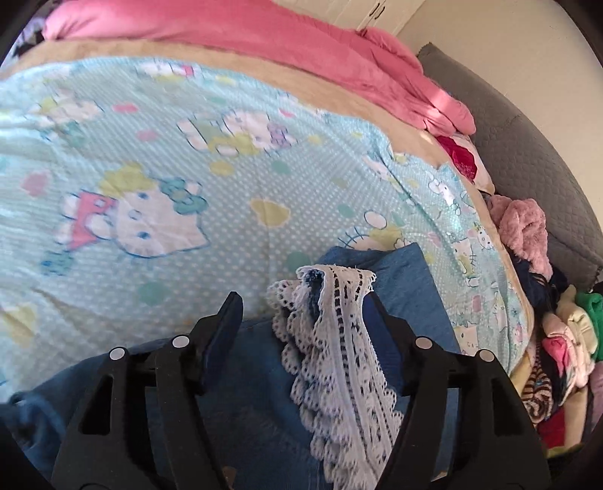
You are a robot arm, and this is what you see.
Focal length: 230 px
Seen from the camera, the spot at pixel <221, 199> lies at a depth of 172 millimetres.
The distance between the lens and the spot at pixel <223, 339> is 82 millimetres.
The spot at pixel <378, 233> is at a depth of 235 millimetres.
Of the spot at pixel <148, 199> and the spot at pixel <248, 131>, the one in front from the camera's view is the spot at pixel <148, 199>.
